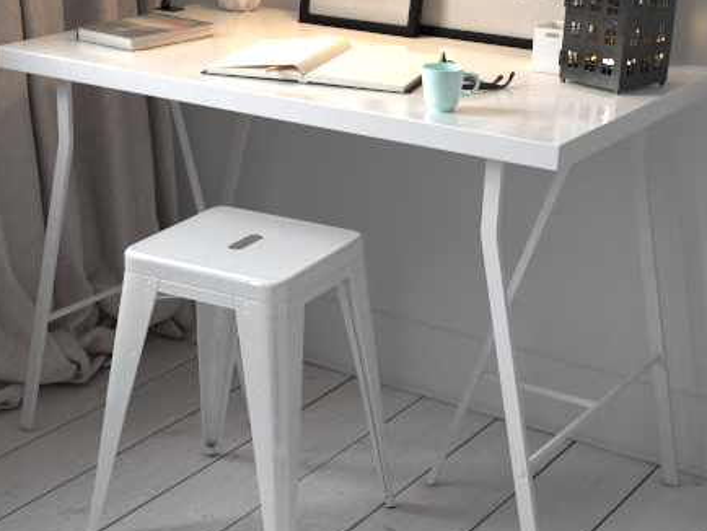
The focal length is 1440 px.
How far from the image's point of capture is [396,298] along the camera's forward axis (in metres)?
3.07

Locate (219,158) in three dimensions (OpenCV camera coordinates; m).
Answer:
(-0.30, -0.24, 3.23)

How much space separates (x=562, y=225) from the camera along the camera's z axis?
9.25ft

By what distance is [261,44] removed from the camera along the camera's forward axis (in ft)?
8.42

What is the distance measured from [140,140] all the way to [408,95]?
3.25 ft

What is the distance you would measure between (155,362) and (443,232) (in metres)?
0.72

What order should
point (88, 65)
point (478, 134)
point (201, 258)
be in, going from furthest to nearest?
point (88, 65)
point (201, 258)
point (478, 134)

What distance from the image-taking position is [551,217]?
283 cm

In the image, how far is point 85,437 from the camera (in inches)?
112

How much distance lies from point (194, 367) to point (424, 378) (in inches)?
20.2

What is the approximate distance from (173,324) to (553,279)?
93 centimetres

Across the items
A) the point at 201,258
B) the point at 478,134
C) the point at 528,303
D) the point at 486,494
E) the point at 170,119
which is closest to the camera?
the point at 478,134

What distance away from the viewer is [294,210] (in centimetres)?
316

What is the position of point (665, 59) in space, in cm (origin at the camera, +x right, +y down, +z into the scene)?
(50, -33, 239)

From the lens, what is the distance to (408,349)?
3.09 meters

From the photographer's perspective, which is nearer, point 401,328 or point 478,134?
point 478,134

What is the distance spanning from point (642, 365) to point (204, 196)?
1124 mm

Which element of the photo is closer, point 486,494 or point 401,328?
point 486,494

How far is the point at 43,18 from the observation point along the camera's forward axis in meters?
2.84

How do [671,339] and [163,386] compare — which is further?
[163,386]

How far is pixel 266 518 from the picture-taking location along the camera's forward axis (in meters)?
2.27

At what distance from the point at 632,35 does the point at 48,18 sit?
45.2 inches

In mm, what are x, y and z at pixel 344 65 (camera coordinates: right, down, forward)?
(-16, -327, 2404)
